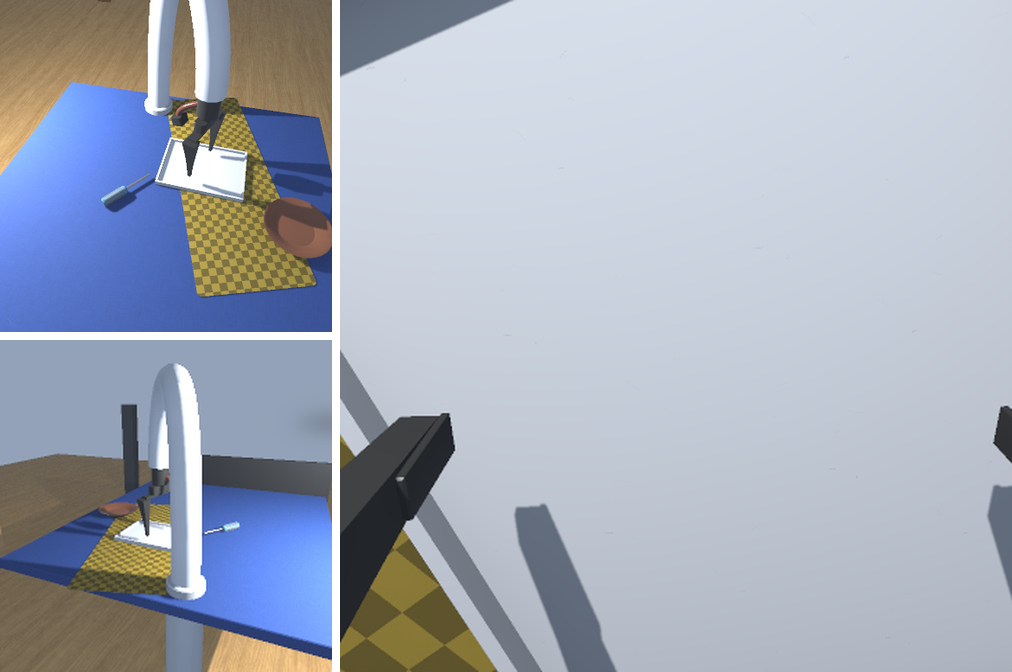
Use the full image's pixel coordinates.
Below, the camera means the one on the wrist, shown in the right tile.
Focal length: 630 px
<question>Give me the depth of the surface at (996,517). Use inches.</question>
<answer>Somewhere near 5.9 inches.</answer>
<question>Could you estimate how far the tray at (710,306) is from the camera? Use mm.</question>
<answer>It's 131 millimeters away.</answer>
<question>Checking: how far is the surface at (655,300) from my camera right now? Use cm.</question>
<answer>The depth is 13.1 centimeters.</answer>
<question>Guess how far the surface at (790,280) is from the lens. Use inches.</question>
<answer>Approximately 5.1 inches.</answer>
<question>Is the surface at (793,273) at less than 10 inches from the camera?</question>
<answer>yes</answer>
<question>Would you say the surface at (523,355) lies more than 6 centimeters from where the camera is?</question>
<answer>yes</answer>
